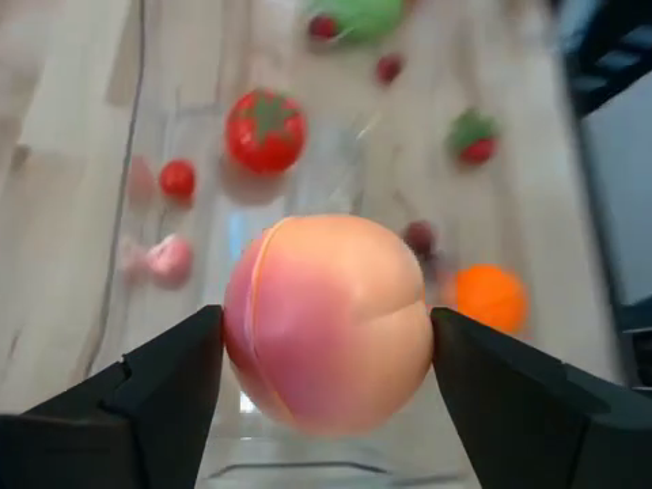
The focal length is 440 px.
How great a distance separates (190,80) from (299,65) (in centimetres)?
9.2

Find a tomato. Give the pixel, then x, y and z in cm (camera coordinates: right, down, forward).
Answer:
(266,129), at (-3.8, -7.2, 27.3)

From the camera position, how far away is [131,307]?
25.8cm

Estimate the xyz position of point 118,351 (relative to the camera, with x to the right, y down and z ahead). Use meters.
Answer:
(-0.122, 0.063, 0.247)

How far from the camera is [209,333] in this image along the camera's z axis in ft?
0.29

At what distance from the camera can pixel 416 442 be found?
11.26 inches

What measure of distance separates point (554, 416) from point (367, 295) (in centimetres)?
4.0

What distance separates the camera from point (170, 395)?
0.07m

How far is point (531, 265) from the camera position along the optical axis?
366mm

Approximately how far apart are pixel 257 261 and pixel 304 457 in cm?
20.3

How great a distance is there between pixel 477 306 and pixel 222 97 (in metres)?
0.24

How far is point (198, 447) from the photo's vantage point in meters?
0.09

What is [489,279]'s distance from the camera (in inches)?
12.01

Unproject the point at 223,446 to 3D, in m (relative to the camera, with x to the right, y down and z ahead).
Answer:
(-0.060, 0.117, 0.249)

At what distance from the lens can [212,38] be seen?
0.35 m

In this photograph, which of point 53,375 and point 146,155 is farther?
point 146,155

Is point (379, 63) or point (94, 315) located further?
point (379, 63)

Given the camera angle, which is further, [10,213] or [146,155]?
[146,155]
